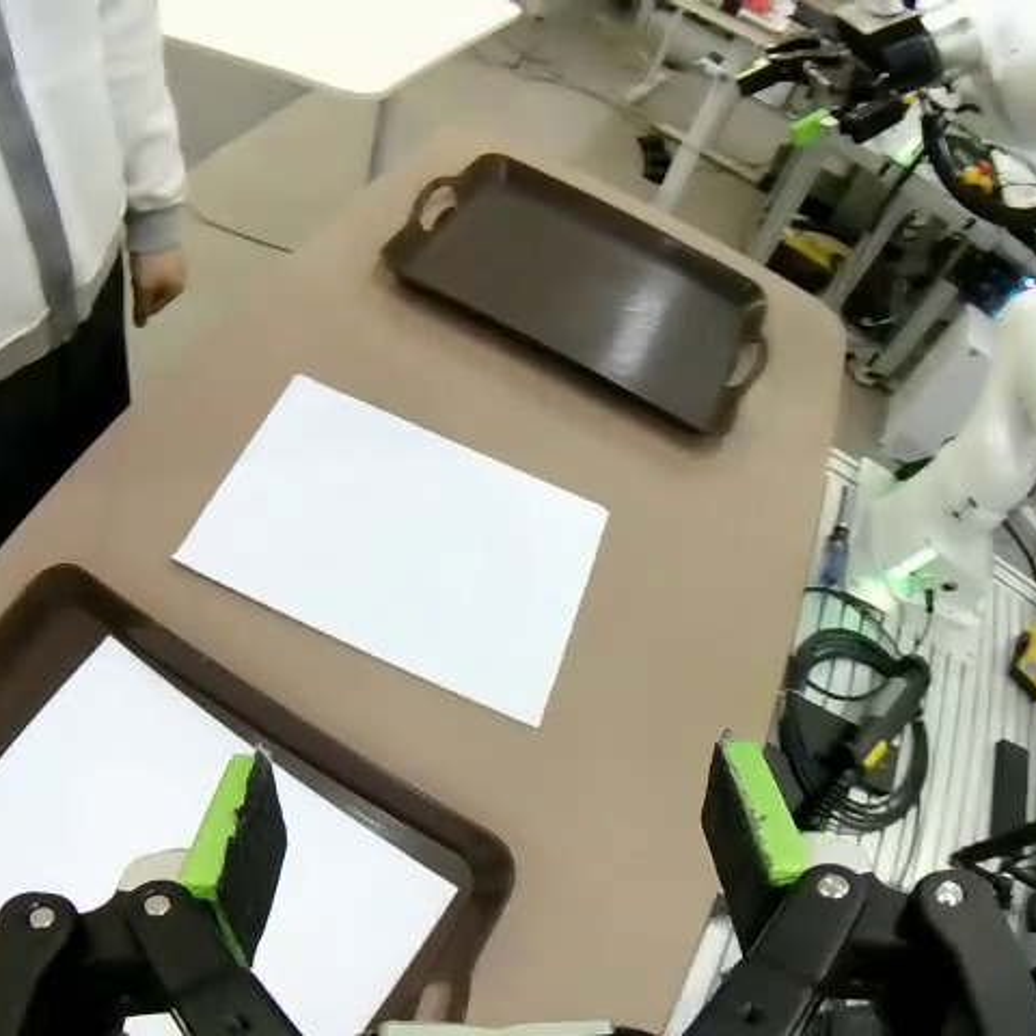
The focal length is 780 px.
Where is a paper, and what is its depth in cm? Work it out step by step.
Pixel: (428, 555)
Edges: (234, 470), (572, 619)
Apparent size = √((572 - 234)² + (619 - 470)²) = 369 px
Real size ≈ 29.9 cm
Distance from the camera = focal length × real size / apparent size = 780 × 29.9 / 369 = 63.2 cm
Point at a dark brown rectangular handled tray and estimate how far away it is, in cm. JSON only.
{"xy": [59, 620], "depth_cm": 50.6}
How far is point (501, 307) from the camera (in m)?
0.778
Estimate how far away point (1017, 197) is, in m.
1.867
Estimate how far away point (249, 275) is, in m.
1.980
